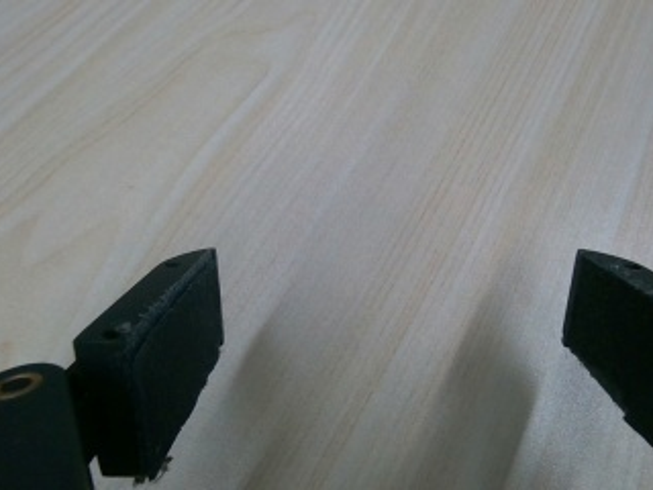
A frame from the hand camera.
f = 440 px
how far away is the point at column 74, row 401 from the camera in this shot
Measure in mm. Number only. 66
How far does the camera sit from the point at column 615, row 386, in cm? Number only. 7.8
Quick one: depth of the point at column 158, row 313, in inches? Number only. 2.8
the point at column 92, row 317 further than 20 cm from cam no
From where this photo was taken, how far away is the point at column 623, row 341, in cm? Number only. 7.6
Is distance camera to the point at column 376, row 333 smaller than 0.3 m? yes
